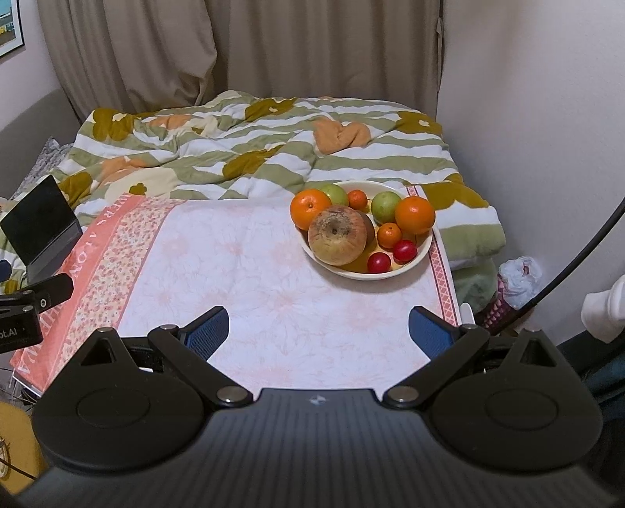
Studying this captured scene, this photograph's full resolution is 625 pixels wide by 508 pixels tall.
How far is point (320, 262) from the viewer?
37.3cm

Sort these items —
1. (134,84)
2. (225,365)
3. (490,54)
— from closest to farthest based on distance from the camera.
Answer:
1. (225,365)
2. (490,54)
3. (134,84)

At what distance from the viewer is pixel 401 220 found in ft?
1.311

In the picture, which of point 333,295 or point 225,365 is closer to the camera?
point 225,365

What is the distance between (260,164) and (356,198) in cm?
50.7

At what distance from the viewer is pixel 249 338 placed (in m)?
0.340

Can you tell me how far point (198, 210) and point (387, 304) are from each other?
0.366 m

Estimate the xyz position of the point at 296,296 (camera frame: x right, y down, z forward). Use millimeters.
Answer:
(-27, 74, 381)

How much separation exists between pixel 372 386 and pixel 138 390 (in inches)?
11.59

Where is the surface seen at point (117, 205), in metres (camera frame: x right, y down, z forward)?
(-0.439, -0.077, 0.534)

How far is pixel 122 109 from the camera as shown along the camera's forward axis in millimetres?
1298

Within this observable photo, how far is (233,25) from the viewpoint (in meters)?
1.092

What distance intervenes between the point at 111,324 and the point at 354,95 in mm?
1510

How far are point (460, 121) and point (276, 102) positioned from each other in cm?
86.1

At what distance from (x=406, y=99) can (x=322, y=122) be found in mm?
720

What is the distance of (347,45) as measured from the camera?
121.7cm

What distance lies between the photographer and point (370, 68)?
51.86 inches

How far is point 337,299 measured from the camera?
1.233 ft

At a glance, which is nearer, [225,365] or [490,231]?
[225,365]

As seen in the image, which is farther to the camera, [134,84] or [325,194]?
[134,84]

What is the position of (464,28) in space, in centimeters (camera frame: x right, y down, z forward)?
(60.8, -87.3, 84.6)

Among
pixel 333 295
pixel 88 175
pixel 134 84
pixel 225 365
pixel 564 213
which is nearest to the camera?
pixel 225 365

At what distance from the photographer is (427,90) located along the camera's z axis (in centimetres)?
127.4
